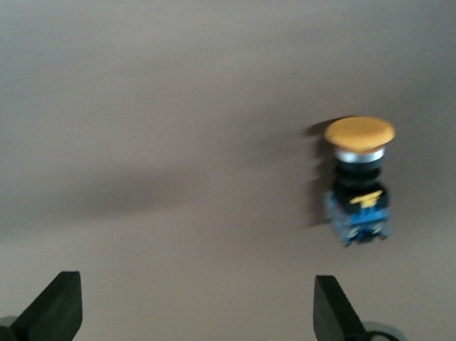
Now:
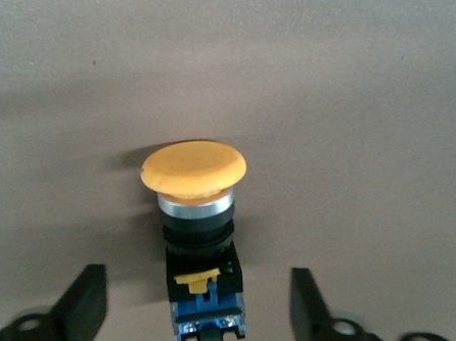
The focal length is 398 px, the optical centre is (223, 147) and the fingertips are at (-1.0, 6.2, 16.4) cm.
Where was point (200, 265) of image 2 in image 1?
[364, 192]
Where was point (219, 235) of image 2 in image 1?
[373, 174]
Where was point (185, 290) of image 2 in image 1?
[357, 206]
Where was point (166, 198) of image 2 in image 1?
[342, 150]
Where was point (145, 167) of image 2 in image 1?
[328, 132]
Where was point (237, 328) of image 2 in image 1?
[382, 232]
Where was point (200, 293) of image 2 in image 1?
[367, 208]
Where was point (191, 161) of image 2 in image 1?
[359, 128]
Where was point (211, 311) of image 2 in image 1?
[368, 221]
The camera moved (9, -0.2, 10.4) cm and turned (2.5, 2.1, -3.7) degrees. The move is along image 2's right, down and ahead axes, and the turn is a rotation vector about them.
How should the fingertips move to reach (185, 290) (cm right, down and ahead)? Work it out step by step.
In image 1: (357, 206)
Lens distortion: small
With the camera's turn undone = (357, 206) rotated by (-2.5, -2.1, 3.7) degrees = (337, 231)
Disparity in x = 337 - 185 = 152 px
Pixels from centre = 337 - 223 = 114 px
Depth = (focal length * move right - pixels from centre * move ahead) / disparity = (398 * 9 - 114 * 10.4) / 152 = (3582 - 1185.6) / 152 = 2396.4 / 152 = 15.8 cm
Right of the camera = (x - centre x) * depth / focal length = (185 - 223) * 15.8 / 398 = -1.5 cm
Down from the camera = (y - centre y) * depth / focal length = (290 - 147) * 15.8 / 398 = 5.7 cm
From the fingertips = (right, down, depth) - fingertips = (-1.5, 5.7, 15.8) - (-1.0, 6.2, 16.4) = (-0.5, -0.5, -0.6) cm
Would closing now pinch that exact spot? yes
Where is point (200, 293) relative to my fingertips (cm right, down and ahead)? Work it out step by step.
In image 1: (367, 208)
Lens distortion: small
With the camera's turn undone = (367, 208) rotated by (-2.5, -2.1, 3.7) degrees = (347, 234)
Disparity in x = 347 - 200 = 147 px
Pixels from centre = 347 - 223 = 124 px
Depth = (focal length * move right - pixels from centre * move ahead) / disparity = (398 * 9 - 124 * 10.4) / 147 = (3582 - 1289.6) / 147 = 2292.4 / 147 = 15.6 cm
Right of the camera = (x - centre x) * depth / focal length = (200 - 223) * 15.6 / 398 = -0.9 cm
Down from the camera = (y - centre y) * depth / focal length = (293 - 147) * 15.6 / 398 = 5.7 cm
From the fingertips = (right, down, depth) - fingertips = (-0.9, 5.7, 15.6) - (-1.0, 6.2, 16.4) = (0.1, -0.5, -0.8) cm
Would closing now pinch that exact spot? yes
